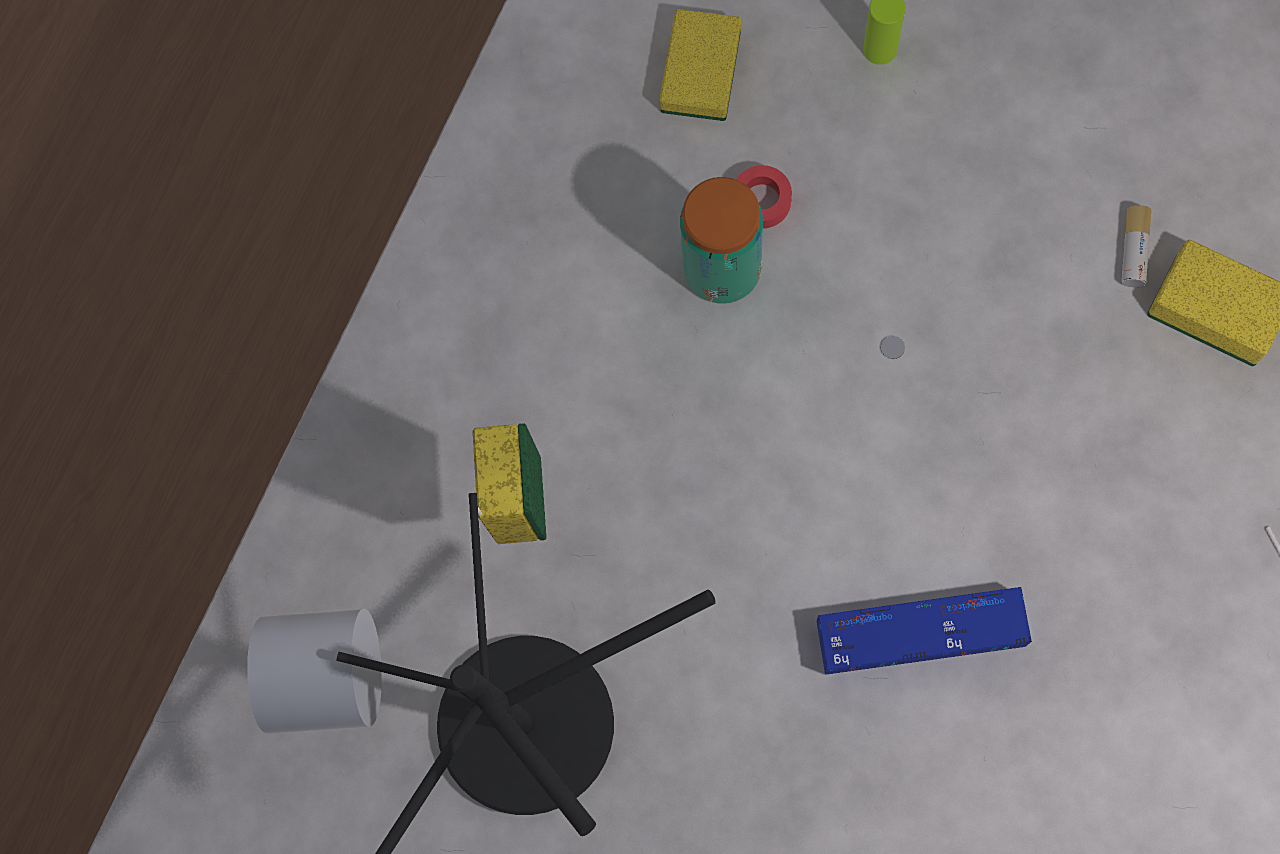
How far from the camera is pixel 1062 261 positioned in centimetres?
154.8

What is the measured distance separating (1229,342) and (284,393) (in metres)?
1.262

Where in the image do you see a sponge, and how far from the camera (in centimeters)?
[1219,303], 149.0 centimeters

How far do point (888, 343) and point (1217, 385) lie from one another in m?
0.286

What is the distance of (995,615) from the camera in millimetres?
1438

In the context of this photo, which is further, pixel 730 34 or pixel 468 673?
pixel 730 34

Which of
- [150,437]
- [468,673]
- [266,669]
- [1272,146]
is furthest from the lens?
[150,437]

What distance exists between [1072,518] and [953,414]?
0.135 meters

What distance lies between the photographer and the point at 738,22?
1.596 m

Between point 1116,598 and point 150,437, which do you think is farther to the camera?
point 150,437

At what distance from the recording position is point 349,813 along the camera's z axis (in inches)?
57.46

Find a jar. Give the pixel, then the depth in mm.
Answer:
(721, 240), 1425 mm

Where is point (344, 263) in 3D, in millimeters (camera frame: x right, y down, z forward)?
(-397, -220, 2336)

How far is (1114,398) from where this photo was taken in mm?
1514

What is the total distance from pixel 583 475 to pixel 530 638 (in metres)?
0.151

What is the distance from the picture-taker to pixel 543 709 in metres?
1.459

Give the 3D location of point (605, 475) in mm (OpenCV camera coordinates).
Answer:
(-30, 42, 1521)

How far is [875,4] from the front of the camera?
1.533 meters

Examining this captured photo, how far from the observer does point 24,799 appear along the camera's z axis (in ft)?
7.145
